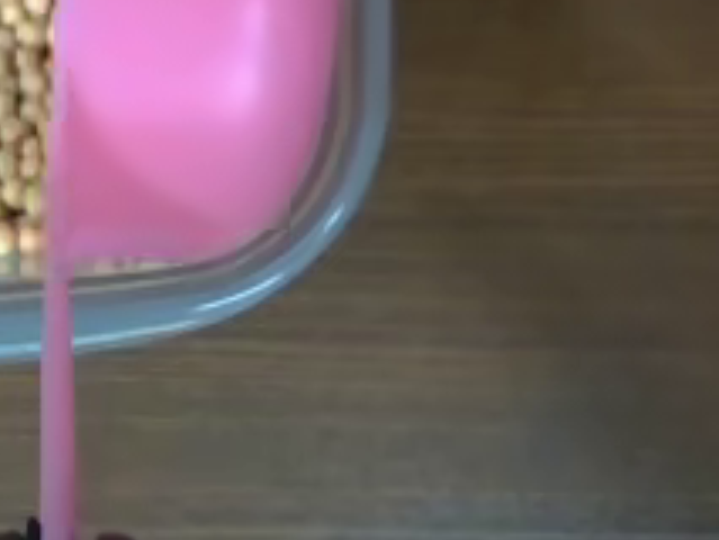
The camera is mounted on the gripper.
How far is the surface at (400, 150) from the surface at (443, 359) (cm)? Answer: about 5.1cm
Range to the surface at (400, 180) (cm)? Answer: about 26.8cm
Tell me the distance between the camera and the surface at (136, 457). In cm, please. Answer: about 25.3cm
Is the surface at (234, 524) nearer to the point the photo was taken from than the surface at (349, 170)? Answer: no
